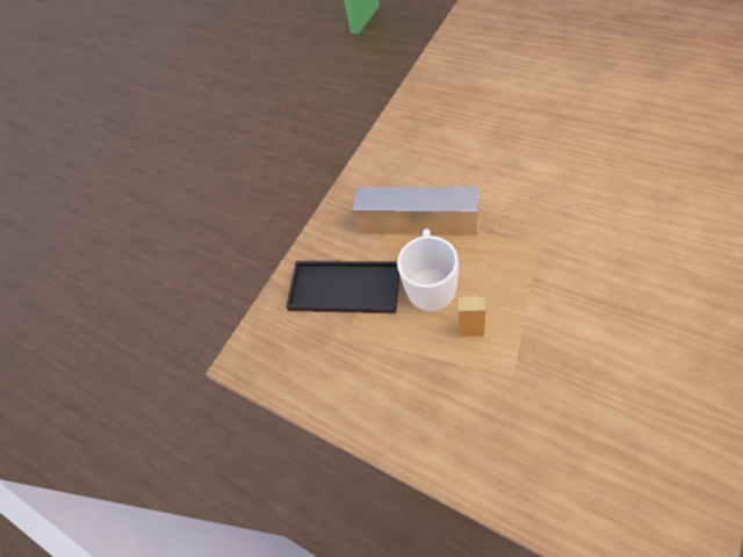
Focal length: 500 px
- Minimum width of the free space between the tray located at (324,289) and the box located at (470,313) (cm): 10.0 cm
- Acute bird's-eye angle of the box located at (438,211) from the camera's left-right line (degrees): 8°
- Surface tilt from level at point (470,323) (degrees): 90°
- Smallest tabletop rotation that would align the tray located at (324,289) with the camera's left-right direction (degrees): 6°
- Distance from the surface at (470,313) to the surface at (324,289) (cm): 26.2 cm
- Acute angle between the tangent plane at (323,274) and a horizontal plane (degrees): 0°
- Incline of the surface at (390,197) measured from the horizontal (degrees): 0°
